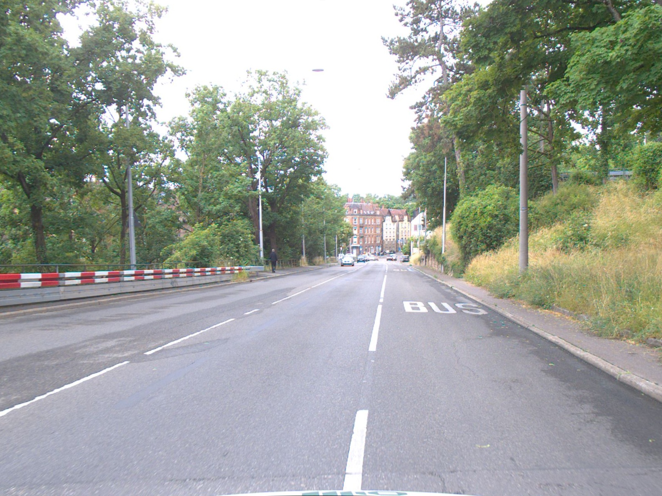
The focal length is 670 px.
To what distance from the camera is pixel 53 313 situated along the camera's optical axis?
15510 mm

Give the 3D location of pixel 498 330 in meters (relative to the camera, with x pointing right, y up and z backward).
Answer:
(3.49, -1.65, -13.99)

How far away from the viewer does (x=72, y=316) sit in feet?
49.2

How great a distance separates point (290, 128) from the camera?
5640 centimetres

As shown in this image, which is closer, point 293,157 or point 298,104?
point 298,104

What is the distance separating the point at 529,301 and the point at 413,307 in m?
3.18

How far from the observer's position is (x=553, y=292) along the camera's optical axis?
58.1 ft

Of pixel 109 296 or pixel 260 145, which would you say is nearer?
pixel 109 296

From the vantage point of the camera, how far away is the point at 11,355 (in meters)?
9.09

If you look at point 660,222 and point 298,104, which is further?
point 298,104

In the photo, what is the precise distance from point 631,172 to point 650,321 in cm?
2765

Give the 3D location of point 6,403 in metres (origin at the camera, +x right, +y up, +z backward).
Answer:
(-3.12, -1.43, -6.40)

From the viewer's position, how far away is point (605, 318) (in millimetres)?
12889

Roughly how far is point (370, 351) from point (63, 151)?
1945 cm

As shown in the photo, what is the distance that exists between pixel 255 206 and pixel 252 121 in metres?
7.18

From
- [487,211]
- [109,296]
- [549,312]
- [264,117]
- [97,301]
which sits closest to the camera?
[549,312]

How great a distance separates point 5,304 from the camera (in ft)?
49.1

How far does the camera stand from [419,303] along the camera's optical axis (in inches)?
826

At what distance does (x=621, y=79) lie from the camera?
1411cm

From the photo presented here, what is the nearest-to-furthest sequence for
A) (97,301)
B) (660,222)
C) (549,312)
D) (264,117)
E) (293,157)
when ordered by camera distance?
1. (549,312)
2. (97,301)
3. (660,222)
4. (264,117)
5. (293,157)

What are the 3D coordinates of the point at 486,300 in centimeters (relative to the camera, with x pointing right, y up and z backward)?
(509, -163, -2192)

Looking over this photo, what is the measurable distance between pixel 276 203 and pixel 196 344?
55737mm

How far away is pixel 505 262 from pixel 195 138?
100 ft
